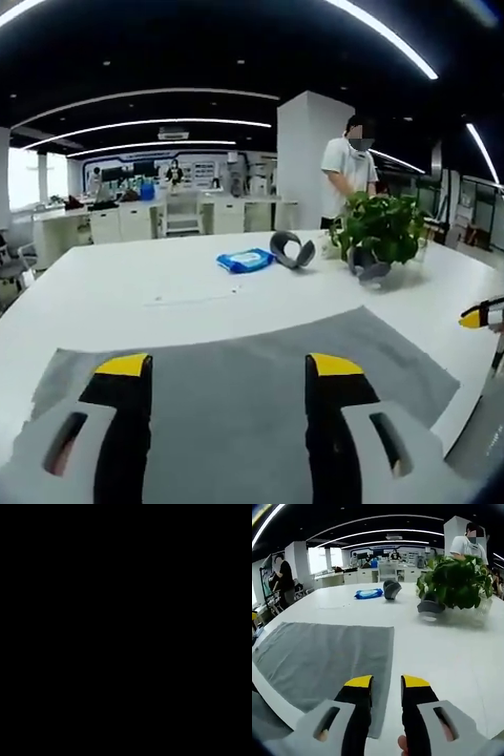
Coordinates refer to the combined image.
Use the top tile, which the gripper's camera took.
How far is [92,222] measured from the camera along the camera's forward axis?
7.232 feet

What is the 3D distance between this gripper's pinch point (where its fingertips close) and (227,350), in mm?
268

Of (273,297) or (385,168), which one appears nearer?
(273,297)

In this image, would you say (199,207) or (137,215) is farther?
(199,207)

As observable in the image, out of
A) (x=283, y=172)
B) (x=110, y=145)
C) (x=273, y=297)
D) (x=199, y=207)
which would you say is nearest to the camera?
(x=273, y=297)

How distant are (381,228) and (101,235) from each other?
281.2cm

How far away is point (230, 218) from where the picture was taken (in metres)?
2.85

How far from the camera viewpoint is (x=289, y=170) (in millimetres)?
3696

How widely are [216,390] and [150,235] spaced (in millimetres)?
2572

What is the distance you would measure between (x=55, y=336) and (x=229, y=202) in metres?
2.65

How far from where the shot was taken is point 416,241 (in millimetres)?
620

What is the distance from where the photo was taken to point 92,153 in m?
4.99

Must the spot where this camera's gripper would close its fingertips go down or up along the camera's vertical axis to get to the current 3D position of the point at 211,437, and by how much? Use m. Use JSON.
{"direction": "down", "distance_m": 0.170}

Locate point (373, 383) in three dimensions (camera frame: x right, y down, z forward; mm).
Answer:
(202, 211, 276)

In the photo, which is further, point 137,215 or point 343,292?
point 137,215

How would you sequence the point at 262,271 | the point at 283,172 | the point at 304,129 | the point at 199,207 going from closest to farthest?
the point at 262,271 → the point at 199,207 → the point at 304,129 → the point at 283,172

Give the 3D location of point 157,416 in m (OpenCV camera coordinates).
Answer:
(-0.120, 0.215, 0.212)

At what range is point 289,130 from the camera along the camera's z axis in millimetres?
3601

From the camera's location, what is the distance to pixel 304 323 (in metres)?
0.45

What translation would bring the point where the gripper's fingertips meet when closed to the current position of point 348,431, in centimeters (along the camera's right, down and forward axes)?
(4.1, 0.1, -7.7)

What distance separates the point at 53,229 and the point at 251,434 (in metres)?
3.42

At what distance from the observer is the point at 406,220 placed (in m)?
0.61

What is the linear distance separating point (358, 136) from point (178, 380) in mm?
1881

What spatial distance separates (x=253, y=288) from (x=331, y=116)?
370.5 centimetres

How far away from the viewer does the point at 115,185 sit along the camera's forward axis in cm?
498.9

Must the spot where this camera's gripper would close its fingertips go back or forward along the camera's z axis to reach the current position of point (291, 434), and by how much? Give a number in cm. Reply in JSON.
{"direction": "forward", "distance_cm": 8.0}

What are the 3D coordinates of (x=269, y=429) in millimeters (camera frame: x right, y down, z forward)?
(26, 221, 211)
